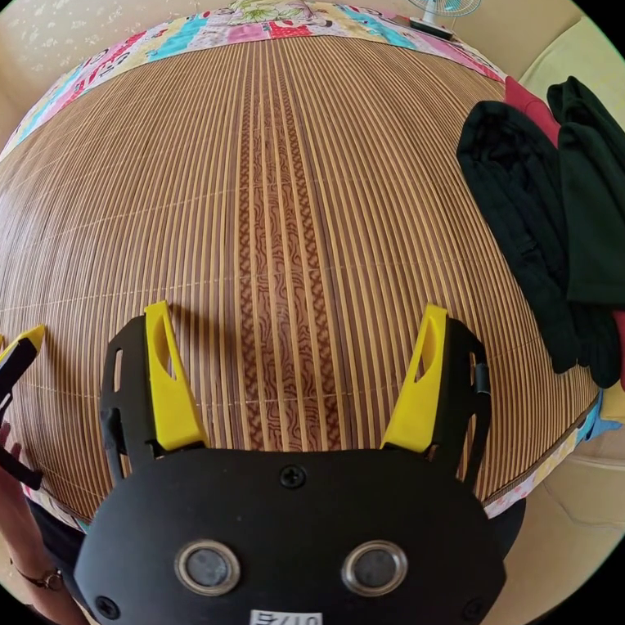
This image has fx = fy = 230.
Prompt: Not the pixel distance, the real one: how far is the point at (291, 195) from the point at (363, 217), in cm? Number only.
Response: 5.6

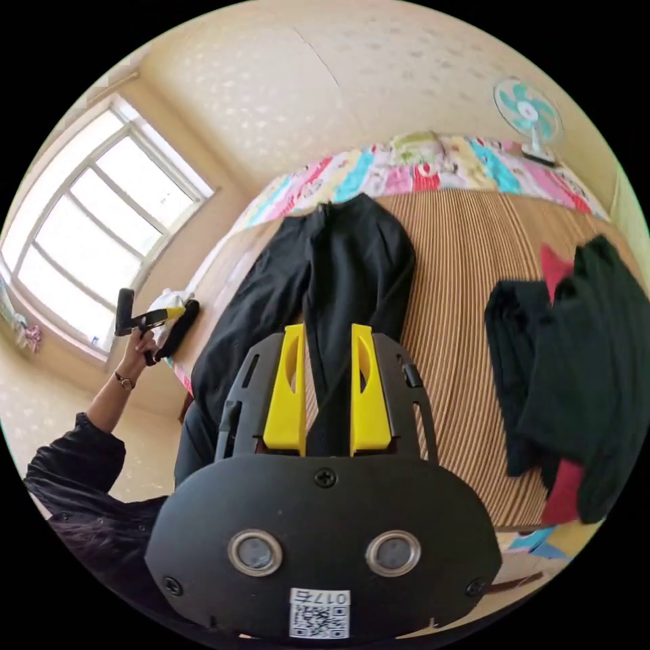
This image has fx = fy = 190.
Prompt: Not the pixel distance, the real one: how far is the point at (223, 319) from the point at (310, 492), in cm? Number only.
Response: 58.3

